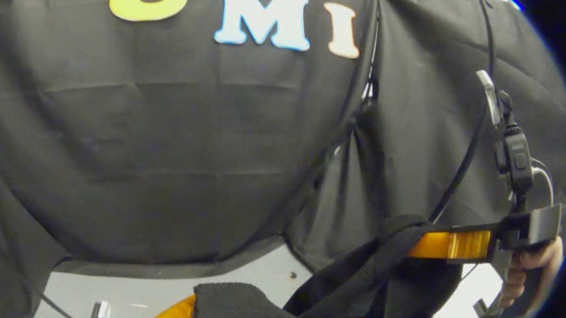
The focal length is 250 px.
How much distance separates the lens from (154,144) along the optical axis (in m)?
0.746

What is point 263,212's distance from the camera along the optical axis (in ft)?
3.204

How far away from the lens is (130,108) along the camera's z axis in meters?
0.679

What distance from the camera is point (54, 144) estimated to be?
0.576 meters

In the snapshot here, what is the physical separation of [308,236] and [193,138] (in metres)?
0.673

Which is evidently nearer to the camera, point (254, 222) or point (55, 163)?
point (55, 163)

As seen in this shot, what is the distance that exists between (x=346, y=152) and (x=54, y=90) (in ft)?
3.740

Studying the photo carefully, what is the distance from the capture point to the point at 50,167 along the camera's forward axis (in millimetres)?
587

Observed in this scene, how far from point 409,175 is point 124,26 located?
132.1 centimetres

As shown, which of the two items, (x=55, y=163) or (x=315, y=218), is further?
(x=315, y=218)

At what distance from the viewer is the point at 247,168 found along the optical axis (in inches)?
34.53

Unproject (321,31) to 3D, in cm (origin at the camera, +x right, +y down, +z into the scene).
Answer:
(18.9, -56.2, 86.3)

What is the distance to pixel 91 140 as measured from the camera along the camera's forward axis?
0.644m

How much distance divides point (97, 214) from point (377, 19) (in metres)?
1.467

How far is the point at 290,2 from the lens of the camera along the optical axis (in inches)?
30.45

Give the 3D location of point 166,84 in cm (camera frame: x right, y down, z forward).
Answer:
(-36.0, -28.6, 71.1)
